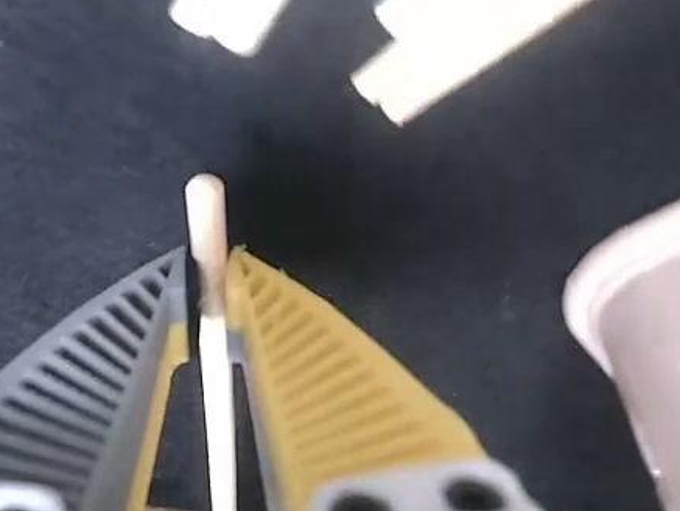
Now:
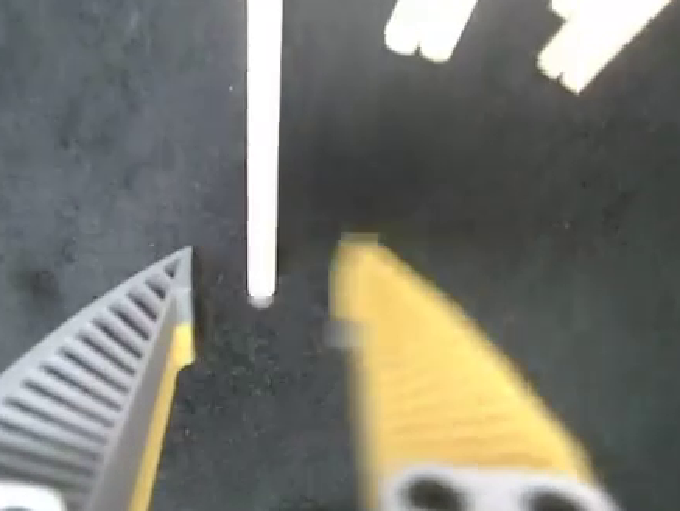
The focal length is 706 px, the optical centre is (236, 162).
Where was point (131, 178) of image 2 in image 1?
out of view
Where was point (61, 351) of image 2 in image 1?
on the gripper
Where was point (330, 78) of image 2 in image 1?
[113, 54]
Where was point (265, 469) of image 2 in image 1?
hidden
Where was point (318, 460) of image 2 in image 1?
hidden
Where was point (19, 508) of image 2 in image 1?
on the gripper
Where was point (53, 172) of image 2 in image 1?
out of view
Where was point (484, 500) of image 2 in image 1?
on the gripper
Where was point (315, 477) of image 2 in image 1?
hidden
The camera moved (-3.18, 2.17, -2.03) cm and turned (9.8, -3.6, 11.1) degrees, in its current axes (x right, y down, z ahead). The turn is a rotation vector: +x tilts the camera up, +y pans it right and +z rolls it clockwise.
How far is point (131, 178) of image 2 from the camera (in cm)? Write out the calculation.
Match in image 1: out of view, so can't triangulate
Depth by eye ≈ 14.6 cm
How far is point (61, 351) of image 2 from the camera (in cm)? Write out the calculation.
Match in image 1: it moves with the camera, so can't triangulate
Depth by eye ≈ 10.3 cm
